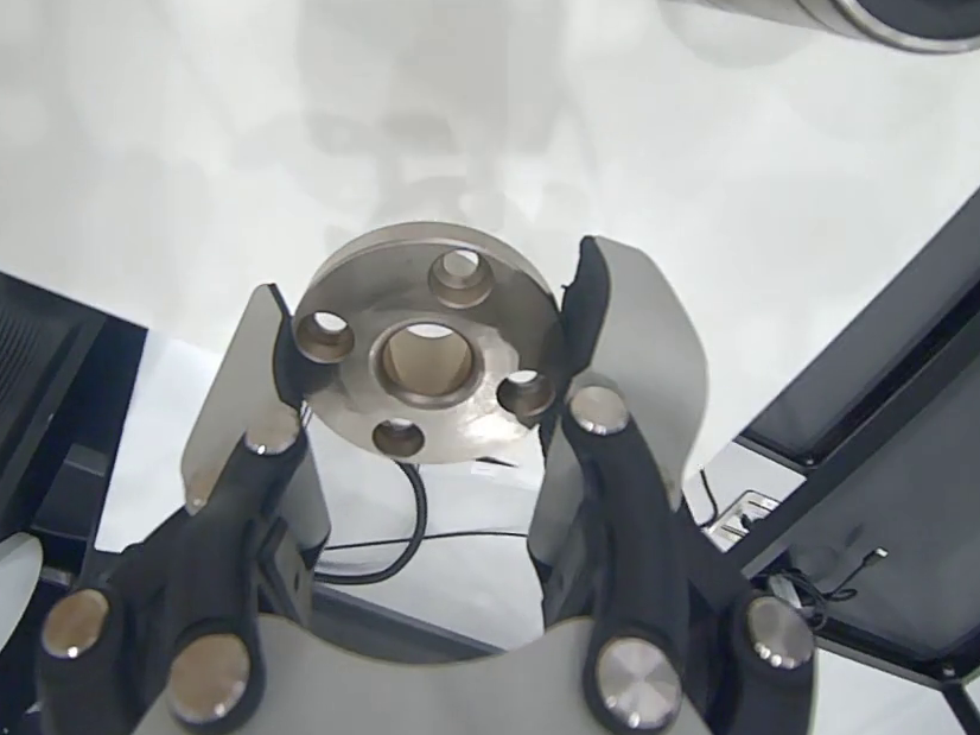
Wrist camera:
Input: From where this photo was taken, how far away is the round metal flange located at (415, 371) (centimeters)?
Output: about 12.0 centimeters
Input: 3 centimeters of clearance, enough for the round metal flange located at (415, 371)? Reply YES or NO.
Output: NO
